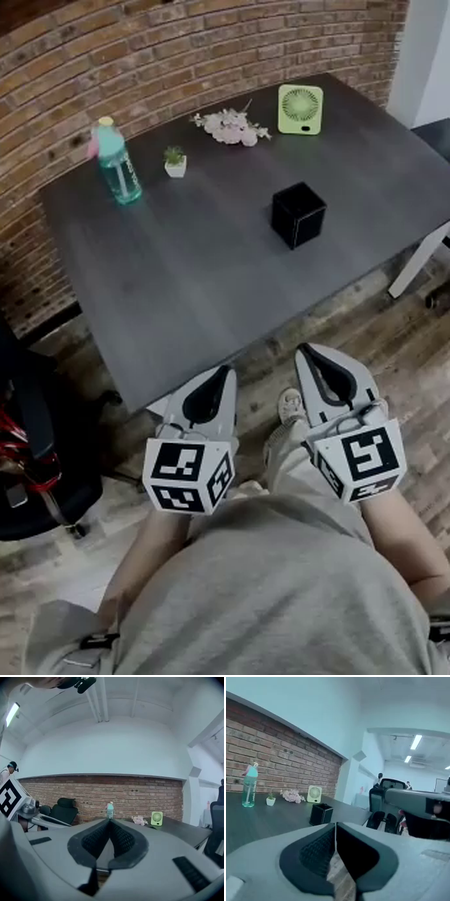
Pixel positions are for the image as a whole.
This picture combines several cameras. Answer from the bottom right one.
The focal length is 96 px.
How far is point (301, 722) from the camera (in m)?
0.84
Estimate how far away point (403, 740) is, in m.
3.25
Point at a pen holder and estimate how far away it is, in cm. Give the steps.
Location: (320, 814)
Edge pixels: (311, 813), (331, 817)
Span in the image = √((331 - 311)² + (817 - 813)²) = 20 px
Actual span ≈ 10.9 cm
Depth = focal length · actual span / span in the image = 96 · 10.9 / 20 = 52.3 cm
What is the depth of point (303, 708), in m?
0.81
